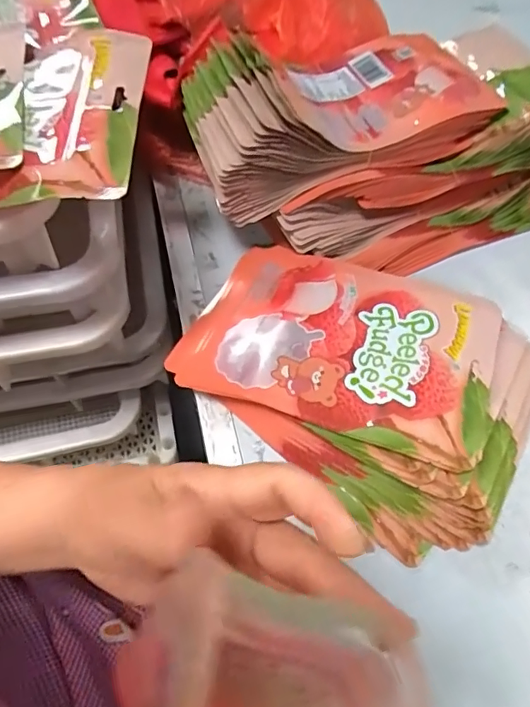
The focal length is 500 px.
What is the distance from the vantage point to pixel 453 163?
45.3cm

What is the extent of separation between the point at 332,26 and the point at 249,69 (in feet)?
0.58

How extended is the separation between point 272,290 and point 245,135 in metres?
0.13

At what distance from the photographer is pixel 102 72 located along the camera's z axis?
1.057 feet

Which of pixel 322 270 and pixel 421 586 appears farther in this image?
pixel 322 270

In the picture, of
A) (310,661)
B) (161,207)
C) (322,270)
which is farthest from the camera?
(161,207)

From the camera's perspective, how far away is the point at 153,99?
453mm

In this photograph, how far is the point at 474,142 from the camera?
448mm

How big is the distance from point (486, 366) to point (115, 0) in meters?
0.47

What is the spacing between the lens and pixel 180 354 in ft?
1.37

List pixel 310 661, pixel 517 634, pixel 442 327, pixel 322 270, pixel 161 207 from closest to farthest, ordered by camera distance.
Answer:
pixel 310 661 → pixel 517 634 → pixel 442 327 → pixel 322 270 → pixel 161 207

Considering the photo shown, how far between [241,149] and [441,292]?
0.20 metres

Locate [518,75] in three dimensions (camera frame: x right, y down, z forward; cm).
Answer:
(23.5, -25.7, 45.9)

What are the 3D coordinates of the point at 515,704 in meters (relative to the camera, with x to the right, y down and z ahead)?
(0.153, 0.215, 0.300)

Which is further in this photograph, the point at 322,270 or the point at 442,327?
the point at 322,270

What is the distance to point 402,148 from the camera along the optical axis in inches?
16.98

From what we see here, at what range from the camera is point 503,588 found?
337 mm

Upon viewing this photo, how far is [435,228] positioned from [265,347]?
220 mm

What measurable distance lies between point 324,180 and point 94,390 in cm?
31.4

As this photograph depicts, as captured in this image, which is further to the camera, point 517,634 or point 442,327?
point 442,327

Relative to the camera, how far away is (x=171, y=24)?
481 mm

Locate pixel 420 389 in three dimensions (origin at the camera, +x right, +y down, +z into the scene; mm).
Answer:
(114, 26, 362)

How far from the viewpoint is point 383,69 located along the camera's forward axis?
48.1 centimetres
